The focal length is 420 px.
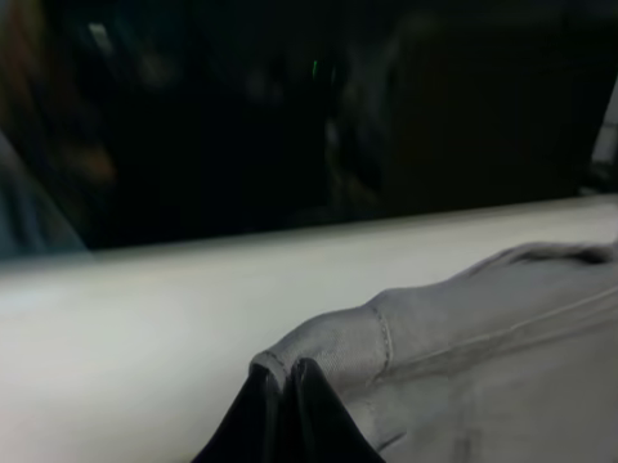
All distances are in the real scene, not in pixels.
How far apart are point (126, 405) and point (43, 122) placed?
41.4 centimetres

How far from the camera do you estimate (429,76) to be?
0.661 meters

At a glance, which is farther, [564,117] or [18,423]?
[564,117]

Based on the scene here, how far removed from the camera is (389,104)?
646mm

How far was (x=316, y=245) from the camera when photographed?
64.8 cm

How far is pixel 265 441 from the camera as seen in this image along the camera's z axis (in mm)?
64

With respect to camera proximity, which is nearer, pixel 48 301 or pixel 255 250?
pixel 48 301

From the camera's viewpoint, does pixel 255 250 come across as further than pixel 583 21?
No

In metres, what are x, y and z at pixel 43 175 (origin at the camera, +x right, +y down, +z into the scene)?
(-0.309, -0.065, 0.466)

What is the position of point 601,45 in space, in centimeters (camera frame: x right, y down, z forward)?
(55.0, -35.1, 81.2)

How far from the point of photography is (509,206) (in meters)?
0.854

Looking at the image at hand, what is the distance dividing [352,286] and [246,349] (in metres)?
0.202

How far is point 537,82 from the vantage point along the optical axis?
2.535 feet

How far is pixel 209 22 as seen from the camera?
0.488 m

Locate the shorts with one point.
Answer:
[515,347]

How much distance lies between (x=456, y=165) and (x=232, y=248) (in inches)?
16.92

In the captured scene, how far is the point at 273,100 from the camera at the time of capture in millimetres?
559

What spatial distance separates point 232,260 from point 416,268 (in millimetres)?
346
